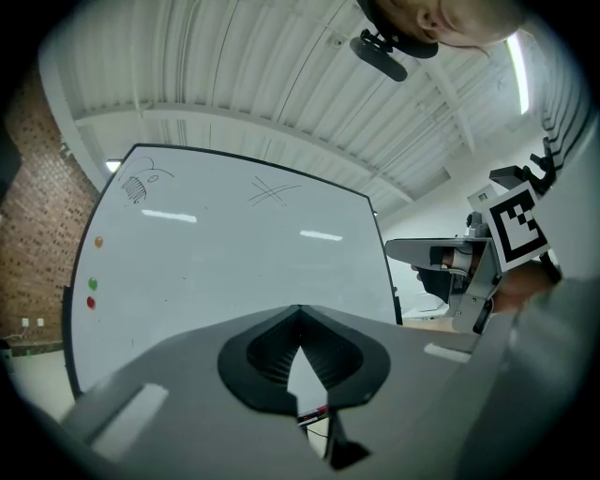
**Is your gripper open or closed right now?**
Partly open

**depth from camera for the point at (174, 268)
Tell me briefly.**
0.270 m from the camera.

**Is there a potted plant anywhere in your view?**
No, there is no potted plant in view.

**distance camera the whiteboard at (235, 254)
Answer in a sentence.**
I'd estimate 0.351 m.

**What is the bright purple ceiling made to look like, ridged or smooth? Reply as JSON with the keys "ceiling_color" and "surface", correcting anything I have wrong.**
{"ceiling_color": "white, not purple", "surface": "ridged"}

